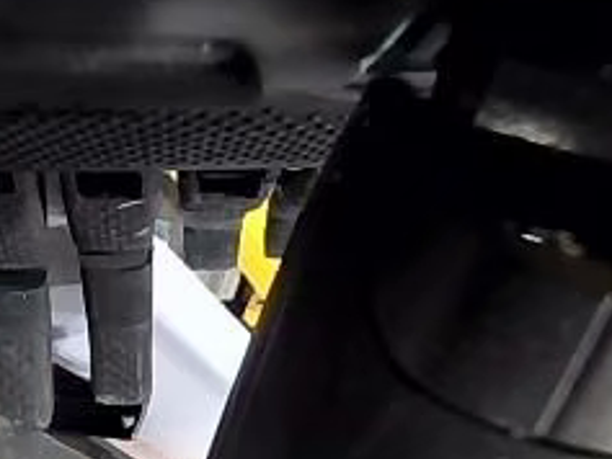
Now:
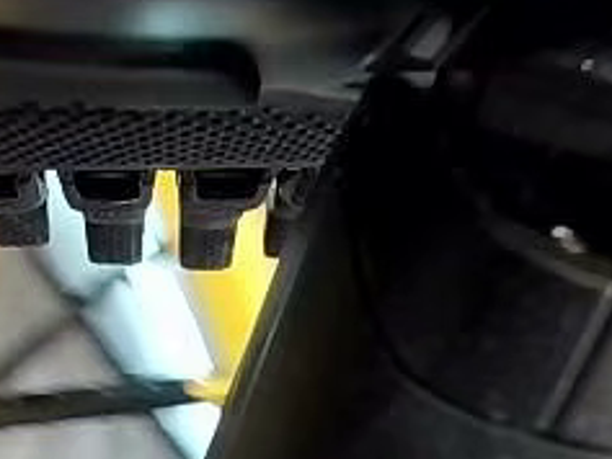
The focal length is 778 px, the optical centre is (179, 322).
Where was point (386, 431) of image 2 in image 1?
on the gripper
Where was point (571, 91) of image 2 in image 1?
on the gripper
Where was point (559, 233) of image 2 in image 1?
on the gripper
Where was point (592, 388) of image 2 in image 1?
on the gripper
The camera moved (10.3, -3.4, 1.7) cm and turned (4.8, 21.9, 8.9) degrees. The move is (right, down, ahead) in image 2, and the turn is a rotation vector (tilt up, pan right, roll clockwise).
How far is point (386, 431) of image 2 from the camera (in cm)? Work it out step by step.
Match in image 1: it moves with the camera, so can't triangulate
Depth ≈ 5.8 cm
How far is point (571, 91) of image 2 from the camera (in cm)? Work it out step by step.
Match in image 1: it moves with the camera, so can't triangulate
Depth ≈ 5.2 cm
